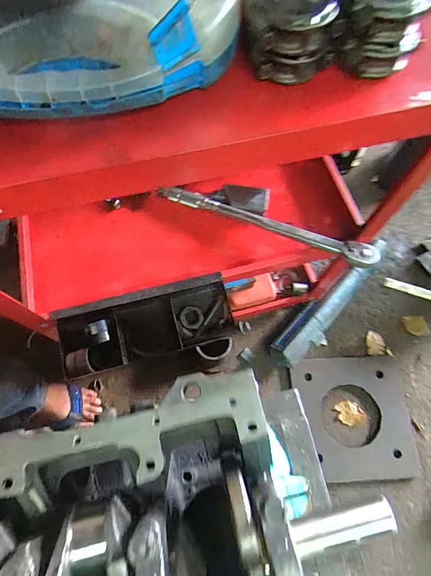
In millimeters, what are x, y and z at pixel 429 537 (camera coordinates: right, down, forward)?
(508, 592, 776)

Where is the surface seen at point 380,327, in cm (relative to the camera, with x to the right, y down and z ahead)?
(49.2, 11.8, 97.5)

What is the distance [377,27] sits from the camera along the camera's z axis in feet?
0.996

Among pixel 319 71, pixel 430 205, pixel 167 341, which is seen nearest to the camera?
pixel 319 71

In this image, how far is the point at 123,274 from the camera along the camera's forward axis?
64.1 cm

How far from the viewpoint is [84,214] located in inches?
25.71

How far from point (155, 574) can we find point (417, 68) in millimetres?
522

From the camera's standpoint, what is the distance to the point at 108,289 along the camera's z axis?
62.9cm

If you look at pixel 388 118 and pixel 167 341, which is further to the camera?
pixel 167 341

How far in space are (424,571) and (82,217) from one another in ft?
3.591

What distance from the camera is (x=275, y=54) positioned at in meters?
0.309

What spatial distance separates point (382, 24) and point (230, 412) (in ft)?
1.248

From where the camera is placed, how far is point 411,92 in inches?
13.37

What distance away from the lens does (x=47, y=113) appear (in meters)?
0.279

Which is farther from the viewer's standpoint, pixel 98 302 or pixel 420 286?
pixel 420 286

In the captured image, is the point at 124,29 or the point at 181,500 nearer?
the point at 124,29

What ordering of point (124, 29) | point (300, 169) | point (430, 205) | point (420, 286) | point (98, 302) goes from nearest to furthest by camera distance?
point (124, 29) < point (98, 302) < point (300, 169) < point (420, 286) < point (430, 205)

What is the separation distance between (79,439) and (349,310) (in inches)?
34.46

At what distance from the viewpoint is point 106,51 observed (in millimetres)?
288

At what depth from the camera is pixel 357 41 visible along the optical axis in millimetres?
320

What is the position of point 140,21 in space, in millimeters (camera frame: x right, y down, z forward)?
(-62, -221, 272)

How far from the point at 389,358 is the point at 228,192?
66.4cm

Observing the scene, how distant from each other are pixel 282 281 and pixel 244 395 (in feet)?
2.295
